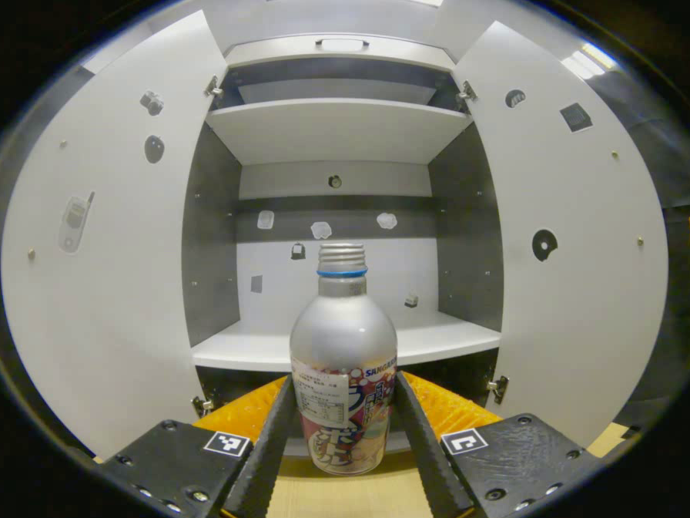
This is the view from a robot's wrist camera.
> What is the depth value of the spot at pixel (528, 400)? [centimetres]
19.7 centimetres
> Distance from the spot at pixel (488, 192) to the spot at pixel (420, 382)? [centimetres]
37.0 centimetres
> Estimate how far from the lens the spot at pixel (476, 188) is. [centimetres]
38.9 centimetres
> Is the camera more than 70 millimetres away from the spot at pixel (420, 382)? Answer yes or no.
yes
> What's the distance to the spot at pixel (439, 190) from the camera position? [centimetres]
54.1 centimetres
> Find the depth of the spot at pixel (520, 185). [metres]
0.264 metres
